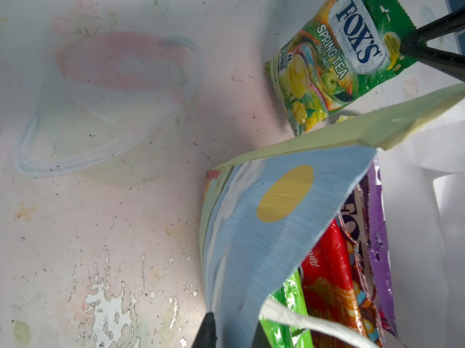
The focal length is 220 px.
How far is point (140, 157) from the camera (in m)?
0.307
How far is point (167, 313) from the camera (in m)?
0.312
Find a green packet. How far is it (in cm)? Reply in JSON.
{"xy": [333, 59], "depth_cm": 25.7}
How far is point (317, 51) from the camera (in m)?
0.266
